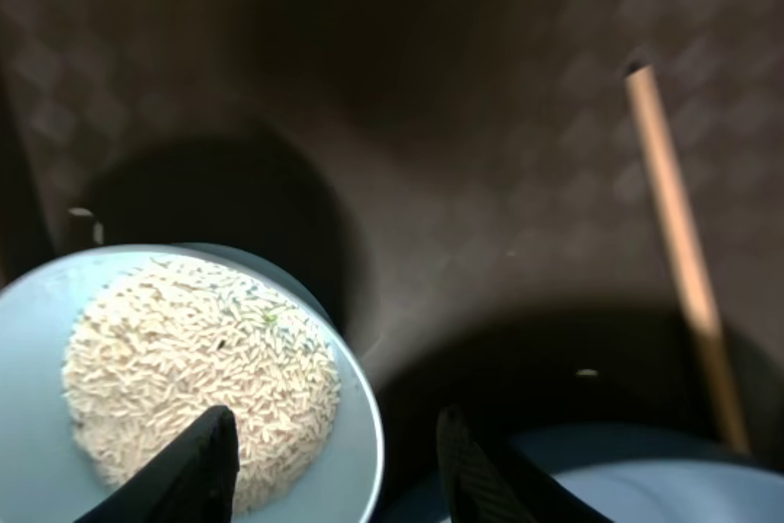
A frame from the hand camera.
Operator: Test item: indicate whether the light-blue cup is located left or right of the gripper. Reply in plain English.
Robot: To center on the light-blue cup, the arm must translate left.
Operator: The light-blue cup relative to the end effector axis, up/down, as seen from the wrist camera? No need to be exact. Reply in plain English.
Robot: In the tool frame, the light-blue cup's up/down displacement from the approach line is 0.05 m down.
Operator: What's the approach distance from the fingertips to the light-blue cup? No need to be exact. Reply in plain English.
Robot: The remaining forward travel before the fingers are even with the light-blue cup is 0.03 m.
